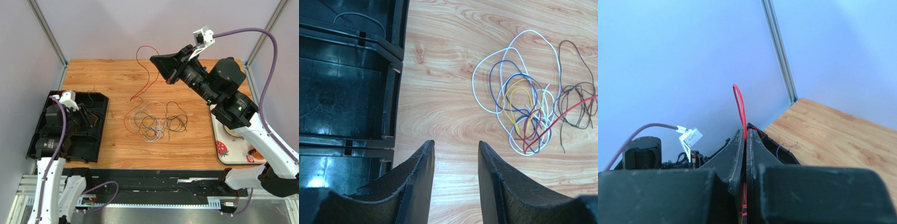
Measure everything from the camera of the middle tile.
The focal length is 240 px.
the spot at pixel 421,5 depth estimate: 39 centimetres
the spot at pixel 344,188 distance from lens: 32 centimetres
the spot at pixel 484,63 distance to camera: 42 centimetres
distance from camera to the spot at pixel 571,59: 50 centimetres
the spot at pixel 309,15 depth: 32 centimetres
Euclidean the spot at pixel 571,59–the spot at pixel 449,158: 35 centimetres
depth to the spot at pixel 449,158: 38 centimetres
